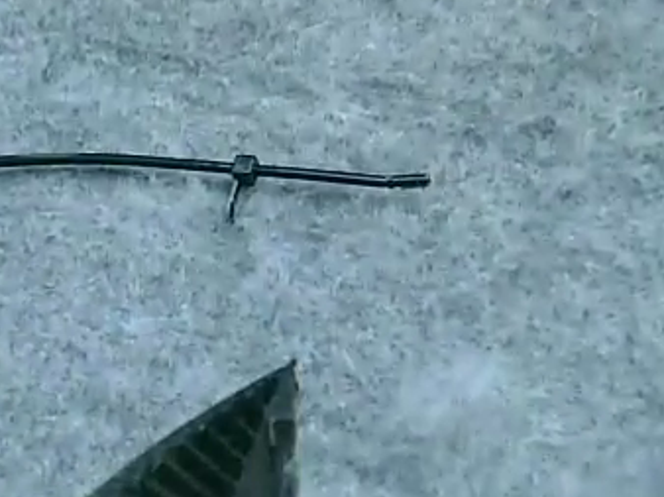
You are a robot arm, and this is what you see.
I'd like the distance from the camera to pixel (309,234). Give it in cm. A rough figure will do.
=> 17 centimeters
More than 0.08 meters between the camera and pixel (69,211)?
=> yep
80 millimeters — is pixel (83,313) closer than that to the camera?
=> nope
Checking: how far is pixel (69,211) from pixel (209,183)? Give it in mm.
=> 28 millimeters
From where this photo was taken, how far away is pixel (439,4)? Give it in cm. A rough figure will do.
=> 17 centimeters
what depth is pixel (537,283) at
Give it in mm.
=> 158 millimeters
